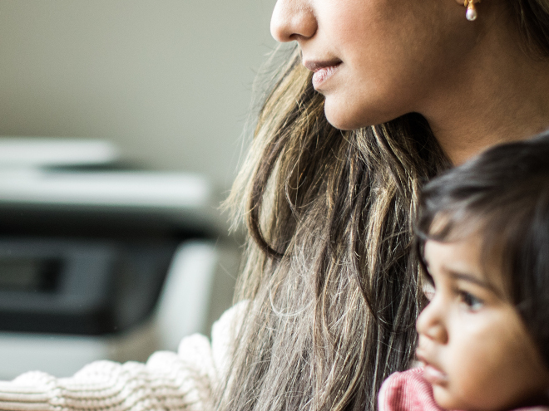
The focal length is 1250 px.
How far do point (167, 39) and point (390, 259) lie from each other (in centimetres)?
149

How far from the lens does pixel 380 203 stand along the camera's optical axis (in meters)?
1.10

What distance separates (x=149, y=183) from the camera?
7.13 ft

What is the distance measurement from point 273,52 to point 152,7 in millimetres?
1315

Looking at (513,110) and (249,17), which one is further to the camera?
(249,17)

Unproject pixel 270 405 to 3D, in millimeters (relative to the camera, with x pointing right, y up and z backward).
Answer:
(-4, -172, -1095)

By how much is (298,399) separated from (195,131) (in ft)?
4.76

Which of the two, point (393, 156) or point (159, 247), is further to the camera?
point (159, 247)

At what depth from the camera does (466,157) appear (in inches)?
41.6

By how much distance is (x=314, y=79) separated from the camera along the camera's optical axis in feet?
3.32

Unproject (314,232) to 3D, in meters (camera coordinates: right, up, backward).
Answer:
(0.04, -0.02, -1.15)

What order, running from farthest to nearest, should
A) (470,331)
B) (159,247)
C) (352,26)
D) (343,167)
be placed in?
(159,247), (343,167), (352,26), (470,331)

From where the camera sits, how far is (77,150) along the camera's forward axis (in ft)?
7.21

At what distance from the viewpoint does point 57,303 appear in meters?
2.05

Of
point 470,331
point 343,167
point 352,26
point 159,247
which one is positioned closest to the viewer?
point 470,331

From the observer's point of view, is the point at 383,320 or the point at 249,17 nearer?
the point at 383,320

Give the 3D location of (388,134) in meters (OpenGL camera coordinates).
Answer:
(0.10, 0.06, -1.10)

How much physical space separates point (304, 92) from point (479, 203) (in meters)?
0.39

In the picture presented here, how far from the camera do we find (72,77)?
2.54 meters

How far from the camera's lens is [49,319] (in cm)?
205

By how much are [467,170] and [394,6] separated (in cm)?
22

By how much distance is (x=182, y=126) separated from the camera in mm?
2504

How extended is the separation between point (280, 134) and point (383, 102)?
196 mm
